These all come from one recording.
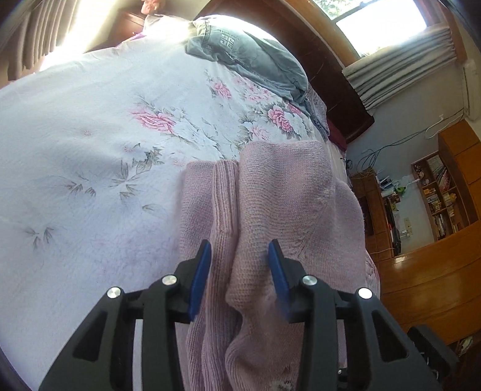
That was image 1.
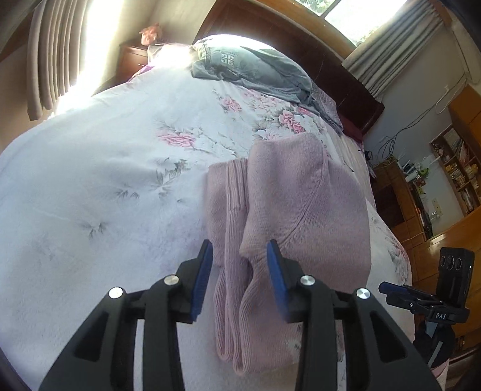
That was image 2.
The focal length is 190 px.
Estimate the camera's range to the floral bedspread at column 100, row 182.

8.5 inches

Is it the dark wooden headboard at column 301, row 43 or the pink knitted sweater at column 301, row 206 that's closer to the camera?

The pink knitted sweater

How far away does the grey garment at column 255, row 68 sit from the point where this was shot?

33.8 inches

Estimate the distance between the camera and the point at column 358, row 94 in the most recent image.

51.8 inches

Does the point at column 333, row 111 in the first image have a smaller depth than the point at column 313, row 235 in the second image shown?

No

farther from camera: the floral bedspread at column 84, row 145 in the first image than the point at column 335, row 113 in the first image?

No

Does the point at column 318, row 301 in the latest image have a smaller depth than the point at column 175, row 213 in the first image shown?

Yes

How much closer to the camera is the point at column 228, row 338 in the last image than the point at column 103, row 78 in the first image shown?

4.9 inches

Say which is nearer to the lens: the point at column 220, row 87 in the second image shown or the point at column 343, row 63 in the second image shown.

The point at column 220, row 87 in the second image shown

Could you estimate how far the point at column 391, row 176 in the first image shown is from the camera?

82.9 inches

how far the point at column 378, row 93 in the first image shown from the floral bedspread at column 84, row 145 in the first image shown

77.3 inches

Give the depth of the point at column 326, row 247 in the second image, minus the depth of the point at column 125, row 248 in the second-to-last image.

1.5 inches

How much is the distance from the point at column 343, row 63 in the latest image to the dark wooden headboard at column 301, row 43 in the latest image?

15.0 inches

